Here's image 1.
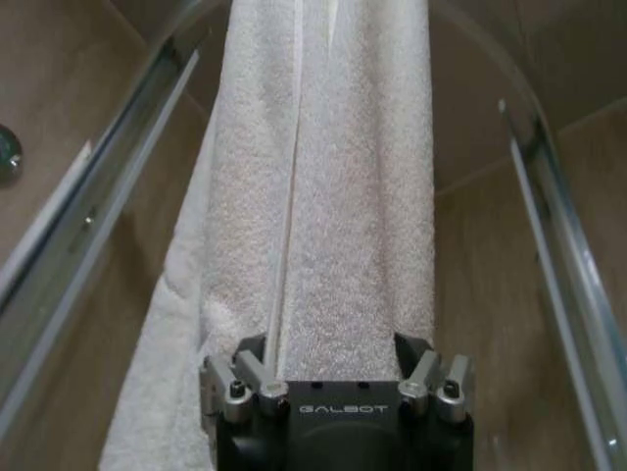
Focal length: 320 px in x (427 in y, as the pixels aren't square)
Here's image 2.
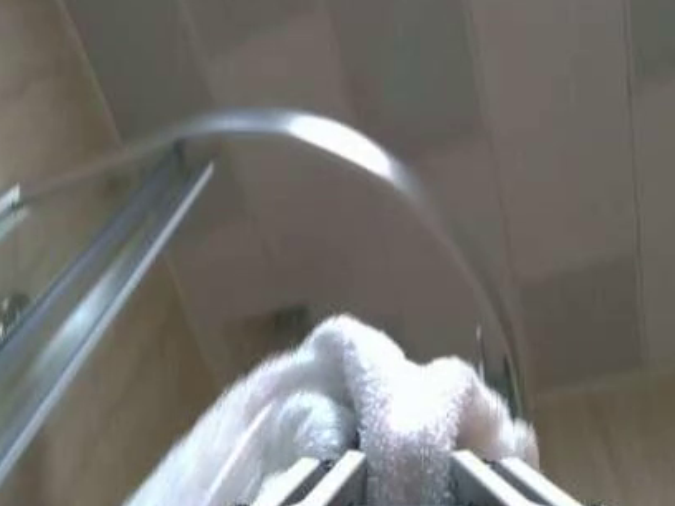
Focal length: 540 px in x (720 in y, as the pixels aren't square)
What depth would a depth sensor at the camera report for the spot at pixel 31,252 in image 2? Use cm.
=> 104.7 cm
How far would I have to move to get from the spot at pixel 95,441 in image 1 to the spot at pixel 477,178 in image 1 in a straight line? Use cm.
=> 115.3 cm
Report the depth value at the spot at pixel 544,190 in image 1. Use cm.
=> 49.4 cm
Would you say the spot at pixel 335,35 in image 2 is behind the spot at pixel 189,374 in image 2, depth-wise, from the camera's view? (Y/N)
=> N
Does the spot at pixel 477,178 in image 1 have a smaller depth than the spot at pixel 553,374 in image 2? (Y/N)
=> Y
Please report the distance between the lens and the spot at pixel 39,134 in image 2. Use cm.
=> 116.9 cm
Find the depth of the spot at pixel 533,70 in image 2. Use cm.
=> 113.4 cm
